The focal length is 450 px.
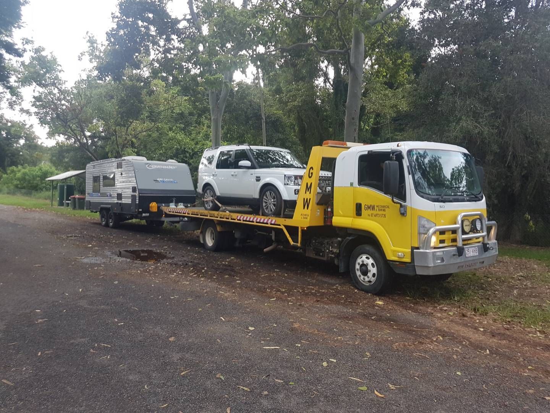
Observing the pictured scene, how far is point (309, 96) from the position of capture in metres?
20.0

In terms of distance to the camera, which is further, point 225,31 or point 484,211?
point 225,31

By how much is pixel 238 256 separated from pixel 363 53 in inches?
288

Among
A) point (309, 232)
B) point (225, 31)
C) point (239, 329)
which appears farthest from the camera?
point (225, 31)

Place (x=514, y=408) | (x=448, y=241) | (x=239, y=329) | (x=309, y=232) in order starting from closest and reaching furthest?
(x=514, y=408), (x=239, y=329), (x=448, y=241), (x=309, y=232)

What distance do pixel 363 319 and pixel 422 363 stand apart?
1.44 m

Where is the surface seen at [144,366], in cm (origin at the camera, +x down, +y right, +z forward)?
(153, -125, 432)

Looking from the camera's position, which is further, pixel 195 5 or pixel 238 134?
pixel 238 134

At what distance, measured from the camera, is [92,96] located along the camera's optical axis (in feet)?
76.2

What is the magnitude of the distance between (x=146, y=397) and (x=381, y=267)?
4455 millimetres

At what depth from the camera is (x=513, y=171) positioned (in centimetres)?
1321

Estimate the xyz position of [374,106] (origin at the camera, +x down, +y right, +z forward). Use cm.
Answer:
(-402, 400, 1812)

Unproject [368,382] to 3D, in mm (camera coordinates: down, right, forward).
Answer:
(1590, 844, 4070)

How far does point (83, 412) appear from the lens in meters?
3.47

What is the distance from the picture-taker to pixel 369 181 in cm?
736

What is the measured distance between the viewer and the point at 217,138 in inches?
676

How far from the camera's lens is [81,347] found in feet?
15.7

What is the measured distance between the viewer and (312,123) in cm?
2058

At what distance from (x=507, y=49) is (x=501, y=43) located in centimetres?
38

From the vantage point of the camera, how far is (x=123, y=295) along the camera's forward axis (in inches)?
278

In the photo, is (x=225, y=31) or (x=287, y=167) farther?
(x=225, y=31)

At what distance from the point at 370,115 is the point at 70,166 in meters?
27.1

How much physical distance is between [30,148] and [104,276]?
63175 millimetres
